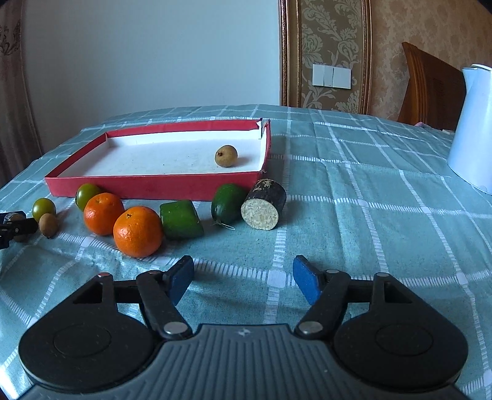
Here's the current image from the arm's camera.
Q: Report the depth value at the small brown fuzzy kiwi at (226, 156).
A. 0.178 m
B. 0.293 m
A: B
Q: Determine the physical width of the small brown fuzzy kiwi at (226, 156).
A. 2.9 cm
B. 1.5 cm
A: A
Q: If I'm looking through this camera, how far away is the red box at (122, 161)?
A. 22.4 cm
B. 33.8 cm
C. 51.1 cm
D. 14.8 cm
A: B
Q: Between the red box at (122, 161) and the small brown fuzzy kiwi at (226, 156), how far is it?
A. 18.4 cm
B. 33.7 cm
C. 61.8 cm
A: A
